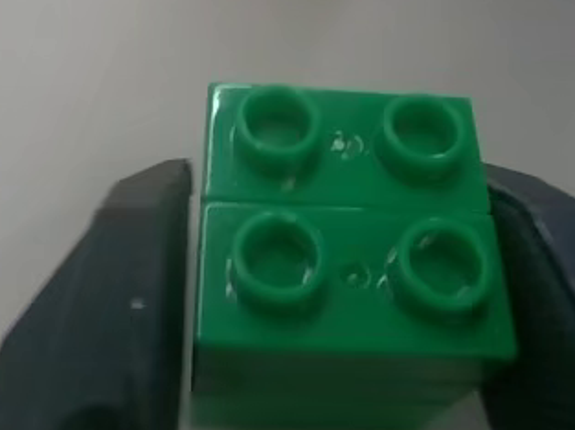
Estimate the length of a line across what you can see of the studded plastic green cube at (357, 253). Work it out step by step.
Real span ≈ 4.1 cm
Edges: (352, 426), (363, 92)
Span in pixels = √((363 - 352)² + (426 - 92)²) = 334 px
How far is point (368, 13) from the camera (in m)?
0.134
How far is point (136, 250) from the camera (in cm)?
7.5
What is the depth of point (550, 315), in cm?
7.0
